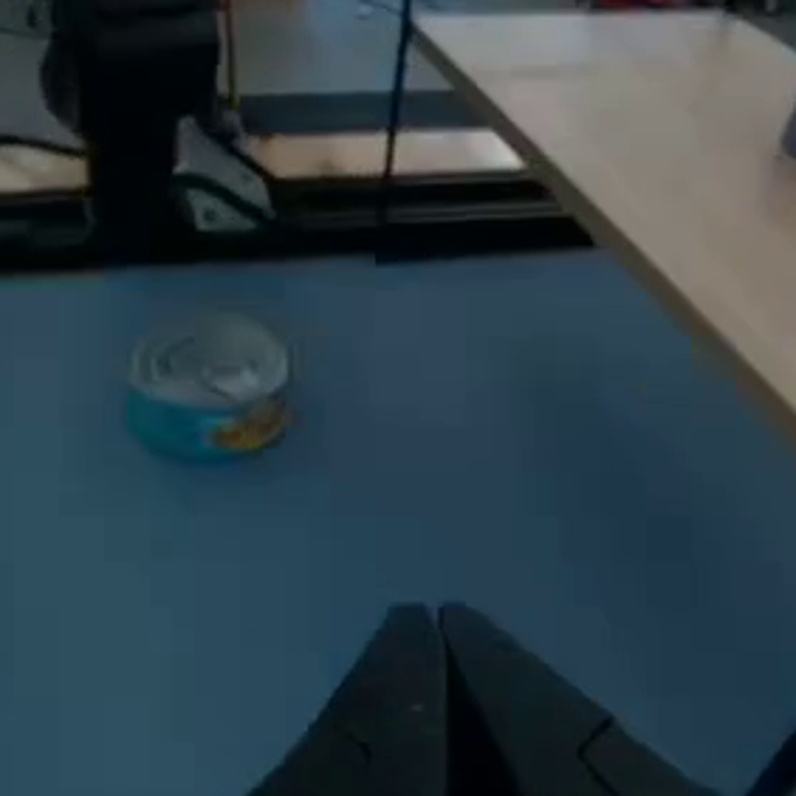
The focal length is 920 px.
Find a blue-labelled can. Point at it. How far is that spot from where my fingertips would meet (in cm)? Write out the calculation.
Where the fingertips would meet: pixel (425, 646), depth ≈ 10.9 cm
Blue-labelled can: pixel (207, 365), depth ≈ 44.6 cm
Forward = object depth − fingertip depth = 44.6 − 10.9 = 33.7 cm
Right of the fingertips ≈ -7.3 cm
Down from the fingertips ≈ -7.9 cm
Distance = √(forward² + right² + down²) = √(33.7² + (-7.3)² + (-7.9)²) = 35.4 cm
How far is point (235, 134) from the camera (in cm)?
66.4
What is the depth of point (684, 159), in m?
0.373
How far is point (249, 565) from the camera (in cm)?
39.3
